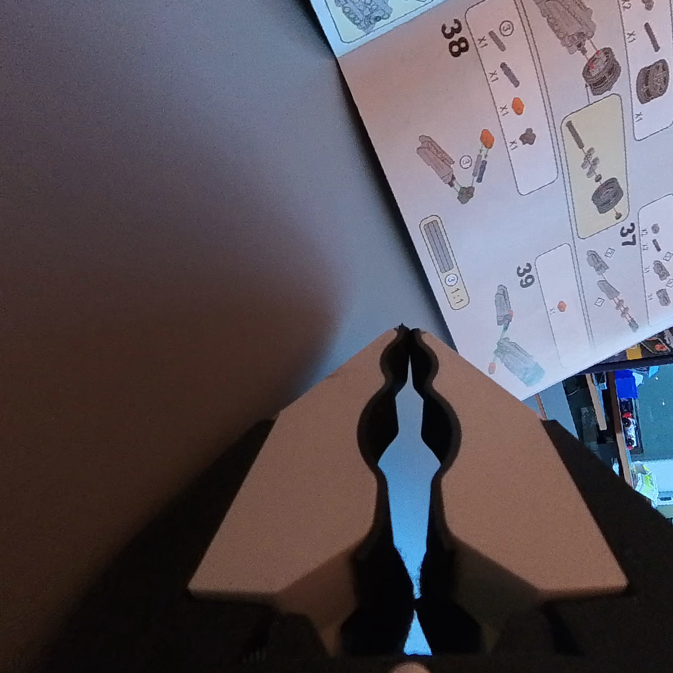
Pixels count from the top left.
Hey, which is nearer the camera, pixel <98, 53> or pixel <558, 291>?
Pixel <98, 53>
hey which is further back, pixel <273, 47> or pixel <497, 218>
Pixel <497, 218>
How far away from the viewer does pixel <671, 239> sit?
20.3 centimetres
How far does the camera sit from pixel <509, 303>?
21.3 centimetres
